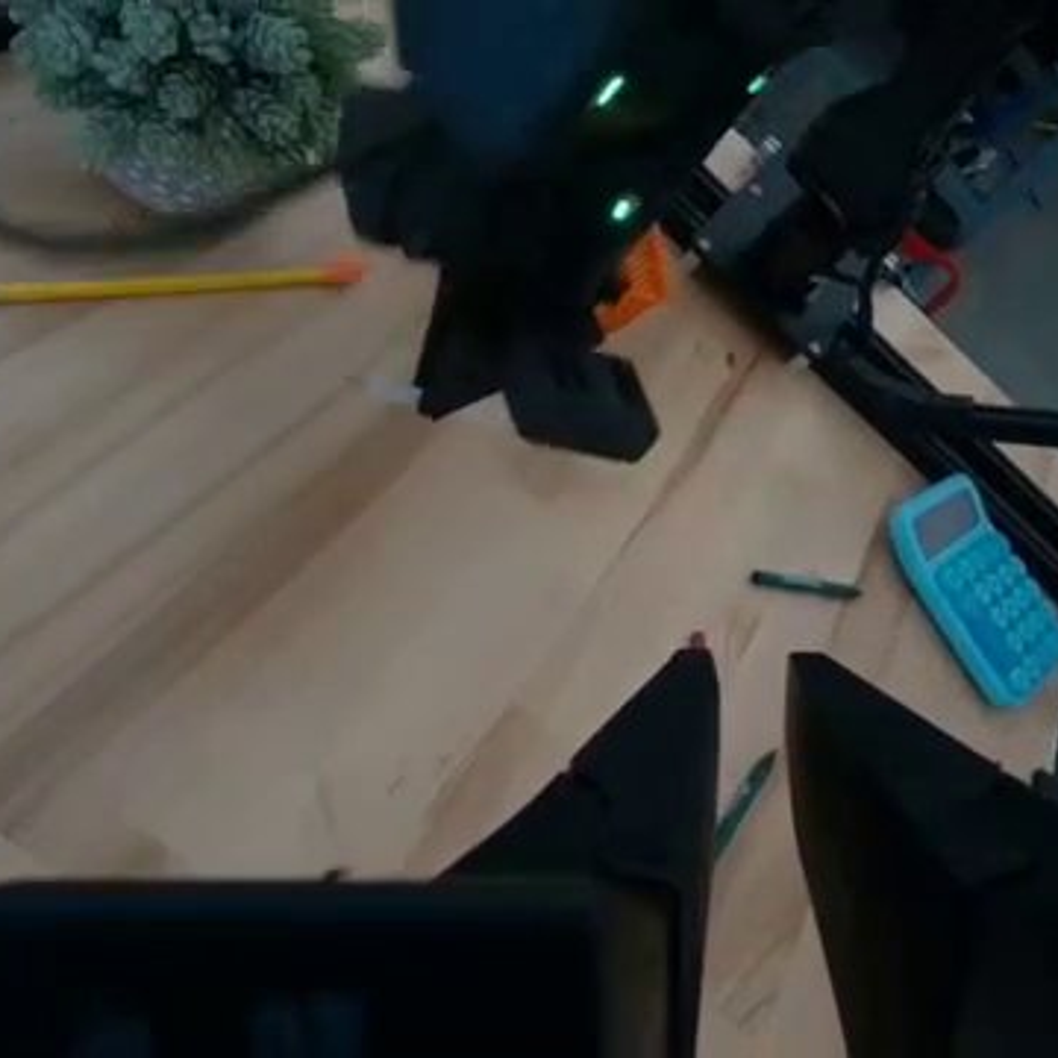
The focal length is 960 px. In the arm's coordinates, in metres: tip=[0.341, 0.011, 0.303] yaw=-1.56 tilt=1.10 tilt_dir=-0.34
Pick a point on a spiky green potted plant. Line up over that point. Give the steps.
Spiky green potted plant: at (201, 83)
Where the gripper would land: (188, 1055)
Offset right in the picture ~ -0.115 m
Offset up in the picture ~ 0.326 m
Picture right, in the arm's axes = (cos(yaw), sin(yaw)) = (cos(-1.56), sin(-1.56)) = (0.011, -1.000)
Picture up, in the arm's axes = (-sin(yaw), cos(yaw)) = (1.000, 0.011)
Move = offset right * picture right + offset up * picture up = -0.115 * (0.011, -1.000) + 0.326 * (1.000, 0.011) = (0.325, 0.119) m
Target = tip + move = (0.341, 0.011) + (0.325, 0.119) = (0.666, 0.130) m
Length of the move = sqrt(0.325**2 + 0.119**2) = 0.346 m
Already lined up (within 0.02 m)? 0.346 >= 0.02, so no
